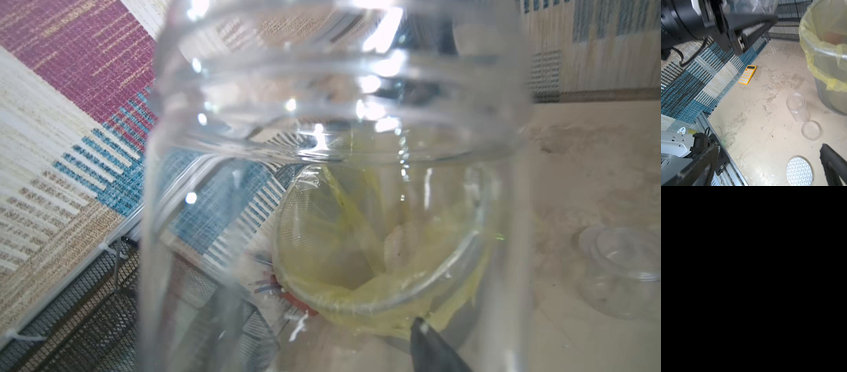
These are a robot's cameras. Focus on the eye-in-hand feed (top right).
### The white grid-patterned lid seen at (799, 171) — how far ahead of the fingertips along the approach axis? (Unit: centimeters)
13.6 cm

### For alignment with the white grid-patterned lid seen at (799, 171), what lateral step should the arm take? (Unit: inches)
Right: 3.8 in

